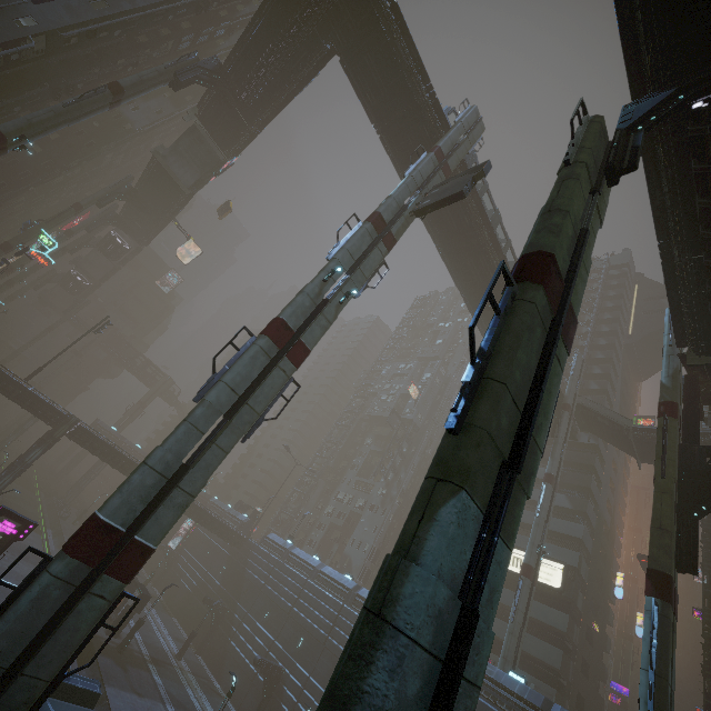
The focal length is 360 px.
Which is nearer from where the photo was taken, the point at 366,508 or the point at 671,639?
the point at 671,639

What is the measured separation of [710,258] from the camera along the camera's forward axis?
45.5 feet

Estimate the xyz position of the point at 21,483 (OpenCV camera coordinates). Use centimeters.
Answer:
(-6022, 2315, 6412)

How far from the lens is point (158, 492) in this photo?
11617mm

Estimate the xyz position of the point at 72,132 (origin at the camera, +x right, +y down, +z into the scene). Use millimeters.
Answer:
(-36684, -28900, 46125)

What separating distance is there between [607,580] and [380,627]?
2179 inches

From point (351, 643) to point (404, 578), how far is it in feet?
2.94

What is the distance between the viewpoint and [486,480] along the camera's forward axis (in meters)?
5.09

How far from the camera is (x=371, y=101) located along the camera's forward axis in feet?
92.5

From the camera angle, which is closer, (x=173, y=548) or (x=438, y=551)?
(x=438, y=551)

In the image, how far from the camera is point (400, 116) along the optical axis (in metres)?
27.9

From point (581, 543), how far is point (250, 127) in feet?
184

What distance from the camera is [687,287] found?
1565 centimetres

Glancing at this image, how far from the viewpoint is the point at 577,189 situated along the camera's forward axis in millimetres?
9094

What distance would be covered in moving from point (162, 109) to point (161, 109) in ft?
0.55

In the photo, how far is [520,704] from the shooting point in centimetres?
2338

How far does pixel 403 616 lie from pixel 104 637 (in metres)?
40.3

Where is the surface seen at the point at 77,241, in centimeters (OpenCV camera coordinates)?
(-4694, -1921, 5997)

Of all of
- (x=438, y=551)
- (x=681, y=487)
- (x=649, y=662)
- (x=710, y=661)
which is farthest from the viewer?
(x=710, y=661)

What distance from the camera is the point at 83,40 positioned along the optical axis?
94.6ft

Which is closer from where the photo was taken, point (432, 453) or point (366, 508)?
point (366, 508)

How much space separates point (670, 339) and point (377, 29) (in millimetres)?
27963

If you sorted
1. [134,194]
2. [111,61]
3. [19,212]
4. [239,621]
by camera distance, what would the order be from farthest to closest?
[19,212]
[134,194]
[239,621]
[111,61]
